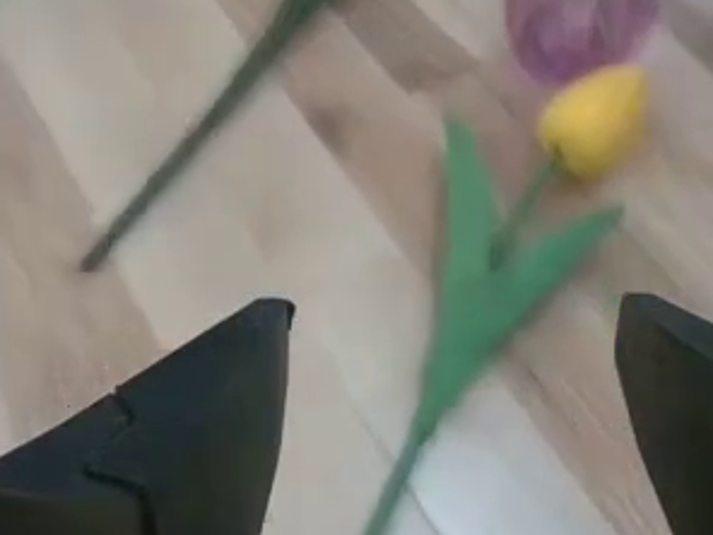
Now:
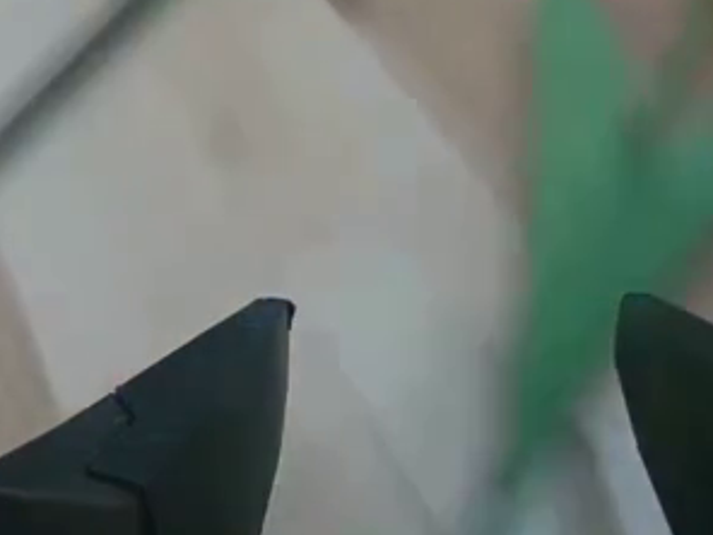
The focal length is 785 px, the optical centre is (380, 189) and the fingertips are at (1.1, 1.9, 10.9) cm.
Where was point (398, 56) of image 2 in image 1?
[365, 182]
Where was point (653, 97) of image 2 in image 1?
[512, 223]
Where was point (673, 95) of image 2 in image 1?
[523, 222]
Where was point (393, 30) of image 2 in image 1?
[362, 164]
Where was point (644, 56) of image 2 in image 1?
[508, 193]
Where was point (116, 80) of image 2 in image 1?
[190, 186]
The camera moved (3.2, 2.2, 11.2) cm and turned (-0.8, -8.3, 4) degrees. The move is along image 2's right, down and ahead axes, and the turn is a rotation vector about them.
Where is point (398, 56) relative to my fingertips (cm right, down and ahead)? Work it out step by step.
In image 1: (365, 182)
Lens distortion: small
Without the rotation = (365, 182) rotated by (0.8, 8.3, -4) degrees = (478, 168)
Shift in y = 168 - 56 = 112 px
Pixels from centre = 168 - 189 = -21 px
Depth = (focal length * move down - pixels from centre * move ahead) / shift = (785 * 2.2 - (-21) * 11.2) / 112 = (1727 - (-235.2)) / 112 = 1962.2 / 112 = 17.5 cm
Right of the camera = (x - centre x) * depth / focal length = (398 - 380) * 17.5 / 785 = 0.4 cm
Down from the camera = (y - centre y) * depth / focal length = (56 - 189) * 17.5 / 785 = -3.0 cm
From the fingertips = (right, down, depth) - fingertips = (0.4, -3.0, 17.5) - (1.1, 1.9, 10.9) = (-0.7, -4.9, 6.6) cm
If I closed now, would that point be between the fingertips? no
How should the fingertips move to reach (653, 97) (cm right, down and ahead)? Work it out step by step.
In image 1: (512, 223)
Lens distortion: small
Without the rotation = (512, 223) rotated by (0.8, 8.3, -4) degrees = (634, 199)
Shift in y = 199 - 97 = 102 px
Pixels from centre = 199 - 189 = 10 px
Depth = (focal length * move down - pixels from centre * move ahead) / shift = (785 * 2.2 - 10 * 11.2) / 102 = (1727 - 112) / 102 = 1615 / 102 = 15.8 cm
Right of the camera = (x - centre x) * depth / focal length = (653 - 380) * 15.8 / 785 = 5.5 cm
Down from the camera = (y - centre y) * depth / focal length = (97 - 189) * 15.8 / 785 = -1.9 cm
From the fingertips = (right, down, depth) - fingertips = (5.5, -1.9, 15.8) - (1.1, 1.9, 10.9) = (4.4, -3.8, 4.9) cm
If I closed now, would that point be between the fingertips? no
